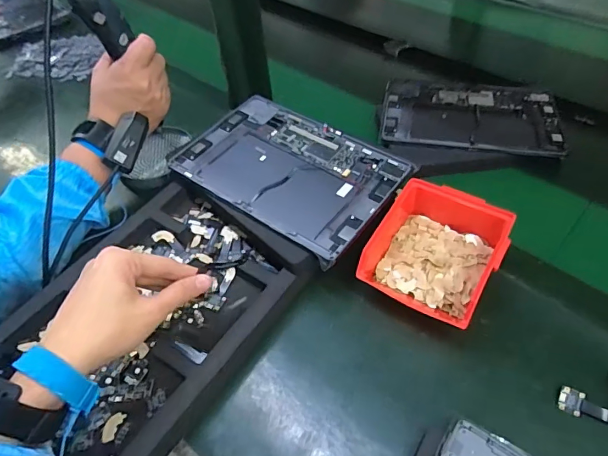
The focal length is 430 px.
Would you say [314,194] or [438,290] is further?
[314,194]

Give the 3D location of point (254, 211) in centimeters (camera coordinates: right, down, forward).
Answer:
(-5.4, -1.8, 48.5)

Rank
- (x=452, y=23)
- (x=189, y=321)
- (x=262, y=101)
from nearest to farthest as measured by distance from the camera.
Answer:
(x=189, y=321) < (x=262, y=101) < (x=452, y=23)

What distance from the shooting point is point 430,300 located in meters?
0.437

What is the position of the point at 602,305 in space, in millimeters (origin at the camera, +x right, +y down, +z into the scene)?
(300, 78, 411)

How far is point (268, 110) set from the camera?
584mm

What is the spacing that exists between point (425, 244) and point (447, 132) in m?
0.217

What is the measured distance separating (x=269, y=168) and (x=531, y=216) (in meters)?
0.428

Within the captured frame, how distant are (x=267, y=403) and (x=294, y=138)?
1.036ft

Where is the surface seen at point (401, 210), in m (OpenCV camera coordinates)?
(0.110, -0.020, 0.475)

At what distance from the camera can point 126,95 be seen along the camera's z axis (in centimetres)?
53.9

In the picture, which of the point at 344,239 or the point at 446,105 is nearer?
the point at 344,239

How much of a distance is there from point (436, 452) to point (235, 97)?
50.7 cm

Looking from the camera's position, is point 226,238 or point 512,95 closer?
point 226,238

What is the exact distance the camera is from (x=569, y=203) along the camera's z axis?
0.621 m

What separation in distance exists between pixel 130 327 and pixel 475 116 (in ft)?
1.766

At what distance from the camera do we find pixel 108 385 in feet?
1.365

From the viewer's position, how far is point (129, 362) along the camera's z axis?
0.428m

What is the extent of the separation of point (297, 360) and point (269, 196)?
183 millimetres

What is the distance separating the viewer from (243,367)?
0.425 m

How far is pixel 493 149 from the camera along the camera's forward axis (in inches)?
21.99

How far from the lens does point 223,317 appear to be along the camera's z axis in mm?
457

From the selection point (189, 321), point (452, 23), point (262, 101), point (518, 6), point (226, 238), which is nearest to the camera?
point (189, 321)
